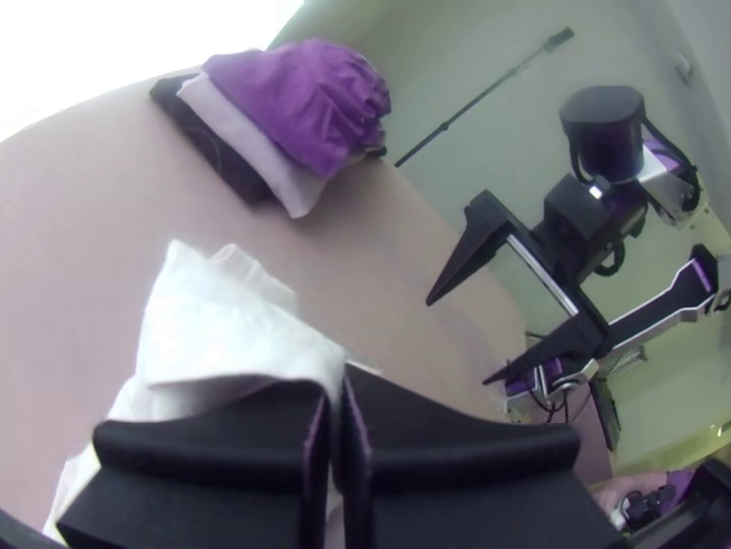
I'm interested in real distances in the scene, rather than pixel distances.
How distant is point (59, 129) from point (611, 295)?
2012 millimetres

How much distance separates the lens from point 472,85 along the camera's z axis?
1.295 meters

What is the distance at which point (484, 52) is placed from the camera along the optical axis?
1222mm

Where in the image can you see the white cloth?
(215, 315)

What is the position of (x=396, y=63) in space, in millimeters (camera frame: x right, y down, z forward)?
(161, -964, 1398)

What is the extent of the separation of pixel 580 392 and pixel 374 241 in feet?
2.687

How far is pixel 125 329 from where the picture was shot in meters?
0.178

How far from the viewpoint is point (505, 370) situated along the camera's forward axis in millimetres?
232

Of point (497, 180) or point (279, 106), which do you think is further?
point (497, 180)

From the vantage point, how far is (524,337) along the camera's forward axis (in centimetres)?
68.4

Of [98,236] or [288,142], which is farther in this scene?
[288,142]

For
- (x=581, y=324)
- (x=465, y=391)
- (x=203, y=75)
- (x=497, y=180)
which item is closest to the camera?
(x=581, y=324)

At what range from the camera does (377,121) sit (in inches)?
16.85

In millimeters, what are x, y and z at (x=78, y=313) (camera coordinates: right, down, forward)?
(-172, 23, 158)

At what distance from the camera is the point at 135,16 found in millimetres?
296

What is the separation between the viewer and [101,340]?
0.534ft

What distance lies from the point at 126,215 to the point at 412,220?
42.2 cm

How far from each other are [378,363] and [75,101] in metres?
0.388
